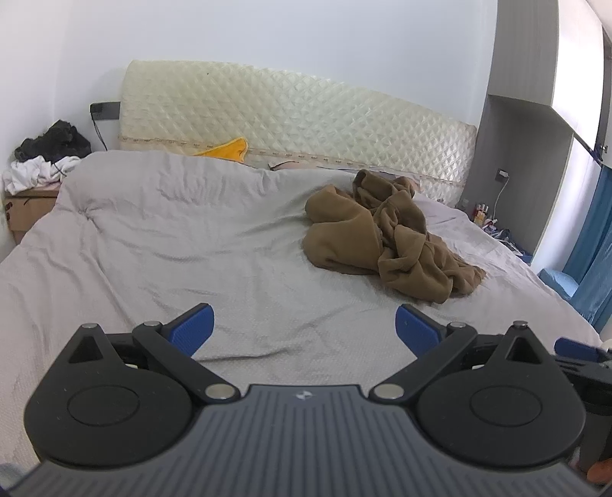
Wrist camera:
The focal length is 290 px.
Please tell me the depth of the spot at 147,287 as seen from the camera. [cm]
roughly 52.8cm
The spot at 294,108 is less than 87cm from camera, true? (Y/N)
N
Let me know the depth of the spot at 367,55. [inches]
roughly 47.9in
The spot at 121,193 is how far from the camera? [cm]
roughly 79.2cm
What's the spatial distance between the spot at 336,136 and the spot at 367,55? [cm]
roughly 48.0cm
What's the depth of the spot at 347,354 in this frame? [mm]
roughly 470mm
